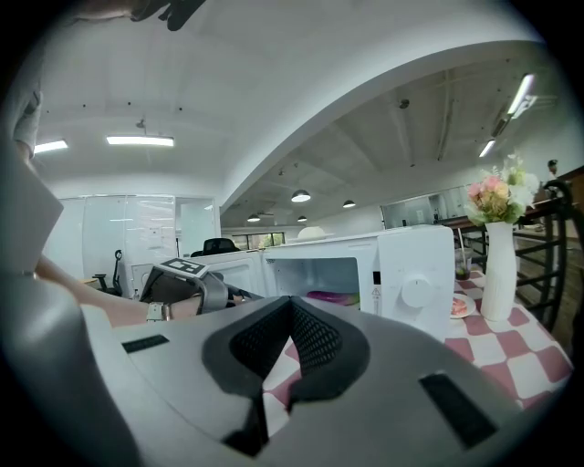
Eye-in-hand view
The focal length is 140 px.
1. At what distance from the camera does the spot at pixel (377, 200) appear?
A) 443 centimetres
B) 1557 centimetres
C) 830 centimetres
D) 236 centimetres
A
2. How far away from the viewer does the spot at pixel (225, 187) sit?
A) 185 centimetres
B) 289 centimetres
B
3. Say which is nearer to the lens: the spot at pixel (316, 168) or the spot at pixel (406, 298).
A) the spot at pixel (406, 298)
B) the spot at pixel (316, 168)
A
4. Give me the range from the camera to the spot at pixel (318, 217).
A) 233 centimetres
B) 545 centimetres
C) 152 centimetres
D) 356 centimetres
B
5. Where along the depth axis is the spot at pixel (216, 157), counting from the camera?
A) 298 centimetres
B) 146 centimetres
A
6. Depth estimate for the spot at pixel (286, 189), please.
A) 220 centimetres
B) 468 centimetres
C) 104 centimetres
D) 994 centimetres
B
